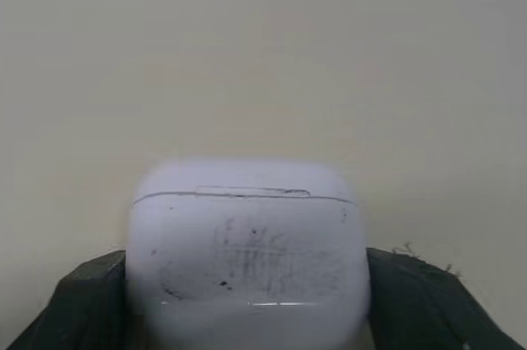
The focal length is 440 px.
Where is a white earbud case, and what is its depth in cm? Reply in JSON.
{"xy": [245, 253], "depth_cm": 8.6}
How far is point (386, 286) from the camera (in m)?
0.08
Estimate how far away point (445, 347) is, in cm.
6.5
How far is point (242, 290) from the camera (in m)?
0.09
